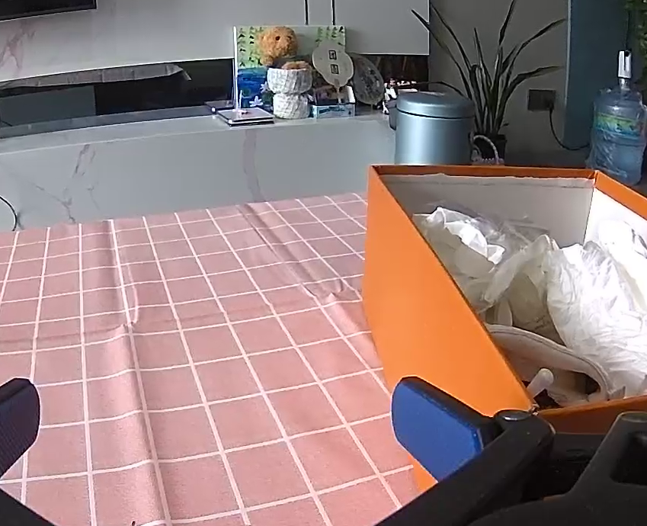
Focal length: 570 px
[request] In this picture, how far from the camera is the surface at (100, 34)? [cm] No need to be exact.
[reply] The camera is 156 centimetres from the surface at (100, 34).
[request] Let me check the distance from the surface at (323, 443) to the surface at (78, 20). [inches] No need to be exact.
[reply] Straight line: 65 inches.
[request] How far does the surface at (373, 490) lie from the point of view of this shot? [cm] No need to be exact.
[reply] Close to 28 centimetres.
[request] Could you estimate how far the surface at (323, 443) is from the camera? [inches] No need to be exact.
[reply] About 12 inches from the camera.
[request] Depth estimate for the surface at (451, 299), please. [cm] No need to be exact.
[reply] 25 centimetres, roughly.
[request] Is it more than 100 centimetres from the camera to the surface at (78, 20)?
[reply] Yep
